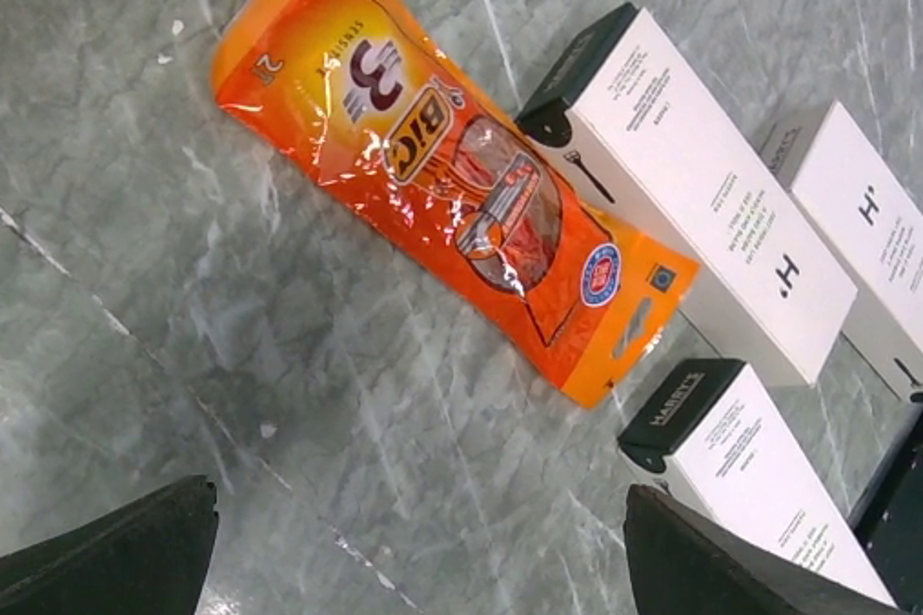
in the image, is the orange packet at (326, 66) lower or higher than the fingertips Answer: The orange packet at (326, 66) is higher in the image.
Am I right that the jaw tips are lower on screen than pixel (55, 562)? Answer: No.
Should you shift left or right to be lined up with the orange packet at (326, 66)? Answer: The orange packet at (326, 66)? left.
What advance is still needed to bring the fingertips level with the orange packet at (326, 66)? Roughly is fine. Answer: 14 centimeters from the fingertips.
